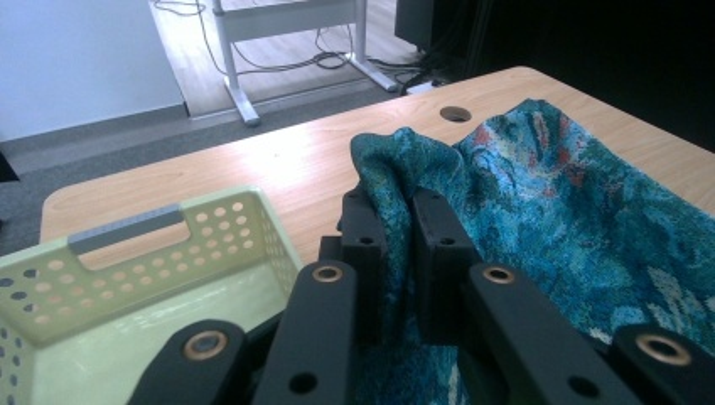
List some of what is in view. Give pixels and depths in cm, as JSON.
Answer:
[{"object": "basket", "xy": [127, 270], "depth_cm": 29.7}, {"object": "cloth", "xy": [540, 203], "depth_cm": 16.2}]

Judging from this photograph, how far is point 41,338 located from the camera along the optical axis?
11.27 inches

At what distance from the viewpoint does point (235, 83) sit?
1.861 meters

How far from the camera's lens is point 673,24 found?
1051 mm

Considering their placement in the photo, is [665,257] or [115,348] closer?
[665,257]

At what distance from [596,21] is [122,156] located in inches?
73.83

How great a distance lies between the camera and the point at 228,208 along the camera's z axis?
31.0cm

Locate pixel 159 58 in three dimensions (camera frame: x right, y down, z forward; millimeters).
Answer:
(-832, -609, 1538)

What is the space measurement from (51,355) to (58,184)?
1426 millimetres

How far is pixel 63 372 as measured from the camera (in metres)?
0.274

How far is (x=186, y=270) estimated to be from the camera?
0.324 meters

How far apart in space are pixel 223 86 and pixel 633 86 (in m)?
1.815

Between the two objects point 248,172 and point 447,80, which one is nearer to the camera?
point 248,172

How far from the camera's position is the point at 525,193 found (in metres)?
0.162

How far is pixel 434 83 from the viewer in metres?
1.959

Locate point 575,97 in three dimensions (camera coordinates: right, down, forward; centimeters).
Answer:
(37.6, -17.8, 61.7)

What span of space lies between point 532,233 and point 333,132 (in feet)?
1.326

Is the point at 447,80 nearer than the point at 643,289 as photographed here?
No
